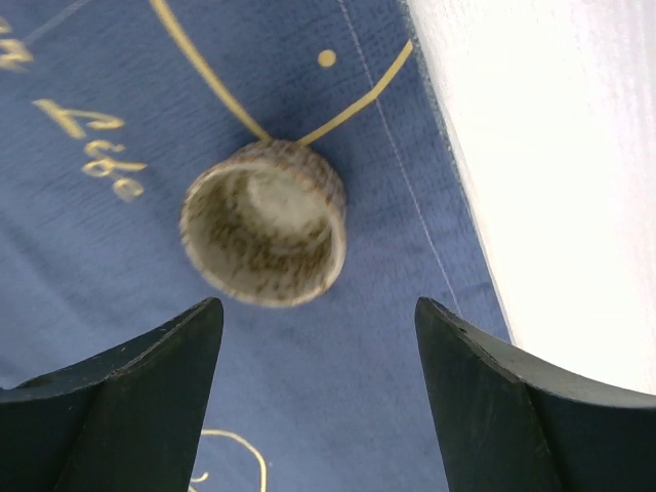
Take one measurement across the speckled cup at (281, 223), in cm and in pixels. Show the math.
Actual span ~ 7.1 cm
Edge pixels: (179, 226), (343, 222)
Span in pixels = sqrt((343 - 179)**2 + (226 - 222)**2) = 164 px
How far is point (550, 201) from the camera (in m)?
0.182
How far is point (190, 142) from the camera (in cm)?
19.1
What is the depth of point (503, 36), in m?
0.150
